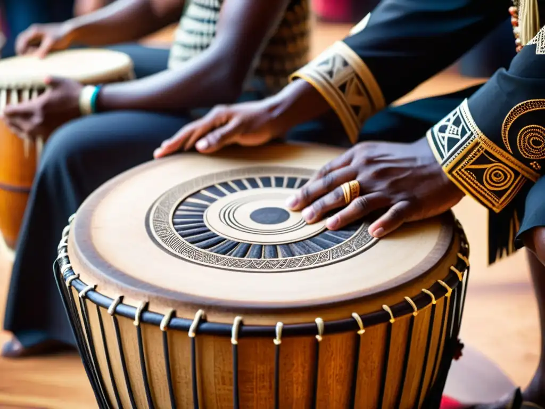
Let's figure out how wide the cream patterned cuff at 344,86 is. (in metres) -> It's about 0.065 m across.
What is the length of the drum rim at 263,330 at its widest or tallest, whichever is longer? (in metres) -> I'd guess 0.369 m.
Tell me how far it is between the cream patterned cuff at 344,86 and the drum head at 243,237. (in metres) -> Just about 0.291 m.
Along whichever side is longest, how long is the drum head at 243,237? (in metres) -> Best guess, 0.384 m.
